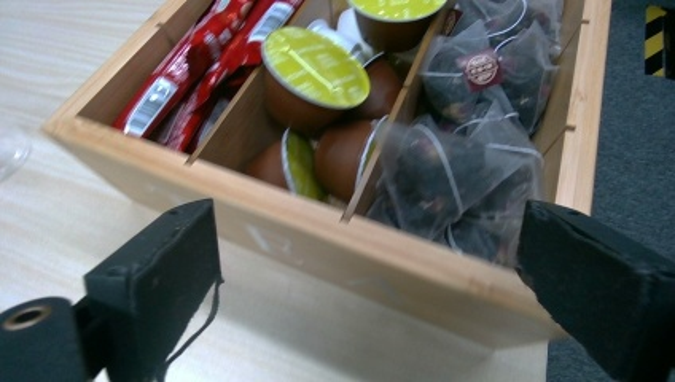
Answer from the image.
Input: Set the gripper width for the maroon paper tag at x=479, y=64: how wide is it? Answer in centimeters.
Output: approx. 1.9 cm
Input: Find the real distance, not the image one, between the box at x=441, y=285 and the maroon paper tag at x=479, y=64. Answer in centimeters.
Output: approx. 12.0 cm
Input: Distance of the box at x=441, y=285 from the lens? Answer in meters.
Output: approx. 0.116 m
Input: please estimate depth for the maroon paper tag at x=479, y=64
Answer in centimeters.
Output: approx. 17.6 cm
